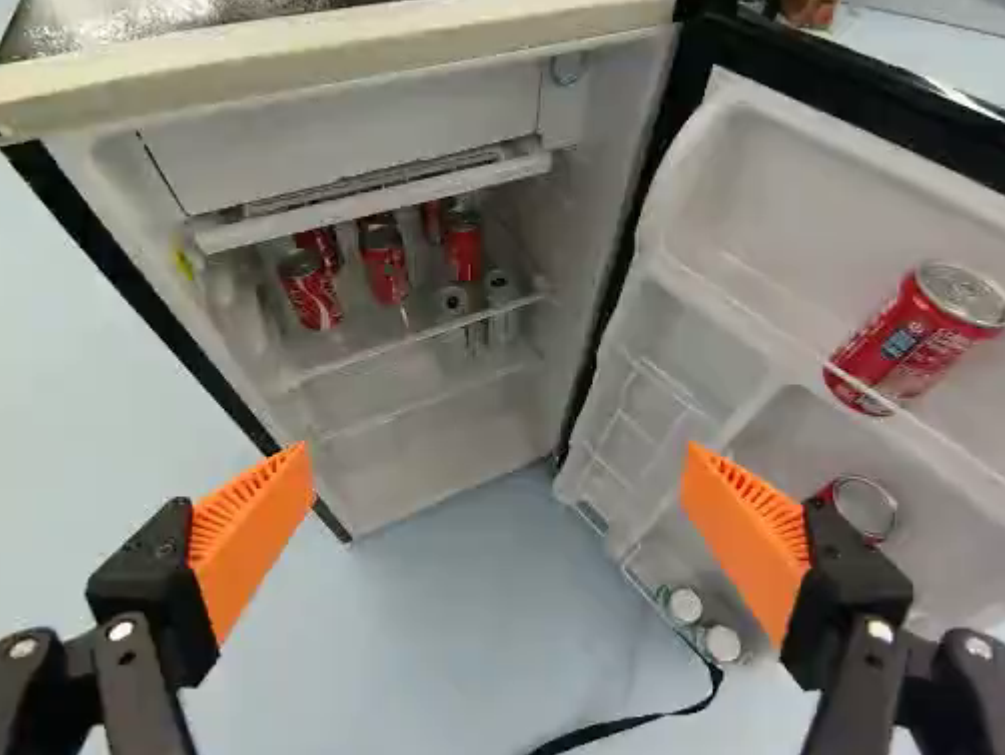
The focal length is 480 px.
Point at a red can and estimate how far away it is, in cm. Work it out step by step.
Position in the image: (921, 337)
Opposite edges: (885, 309), (946, 370)
Size in the image = √((946 − 885)² + (370 − 309)²) = 86 px
Actual size ≈ 5.0 cm
Depth = focal length × actual size / size in the image = 480 × 5.0 / 86 = 27.9 cm
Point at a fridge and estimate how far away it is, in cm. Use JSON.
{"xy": [321, 37], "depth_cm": 28.3}
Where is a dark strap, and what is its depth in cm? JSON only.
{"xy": [593, 729], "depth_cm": 71.2}
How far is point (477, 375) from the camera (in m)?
0.820
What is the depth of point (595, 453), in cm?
68.4
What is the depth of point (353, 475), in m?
0.904
